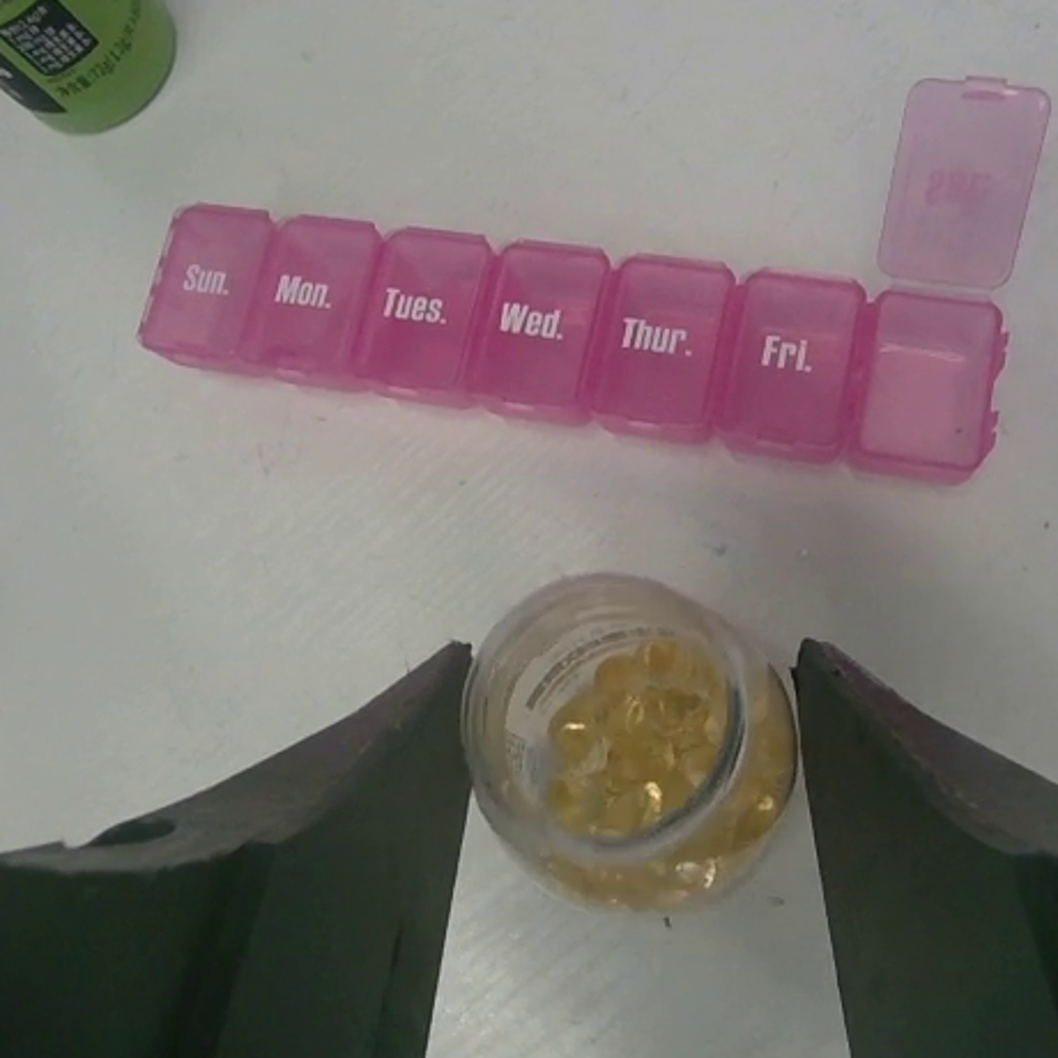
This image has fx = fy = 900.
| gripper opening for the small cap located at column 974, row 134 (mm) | 27 |
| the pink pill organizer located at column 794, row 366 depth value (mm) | 189 |
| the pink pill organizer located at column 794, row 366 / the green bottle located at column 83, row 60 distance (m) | 0.209 |
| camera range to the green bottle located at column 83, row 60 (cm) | 23.7 |
